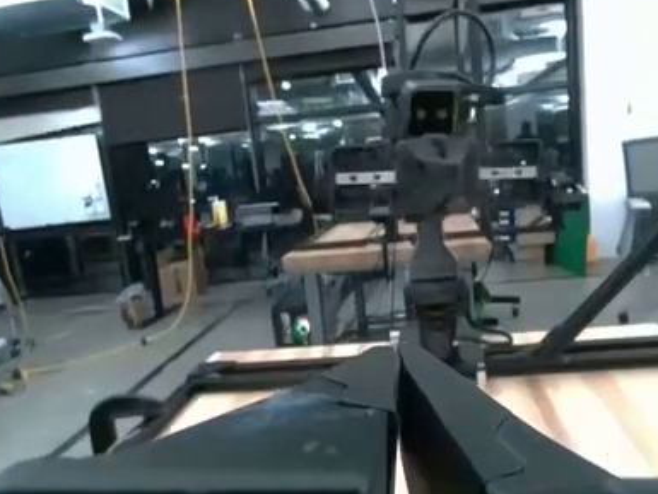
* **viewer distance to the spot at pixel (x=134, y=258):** 165.9 inches
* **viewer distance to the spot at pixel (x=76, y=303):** 203.3 inches
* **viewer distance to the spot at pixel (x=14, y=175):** 157.1 inches
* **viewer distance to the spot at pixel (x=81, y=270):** 192.6 inches
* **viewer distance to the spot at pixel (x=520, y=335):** 34.1 inches
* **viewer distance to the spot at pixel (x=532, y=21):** 170.4 inches
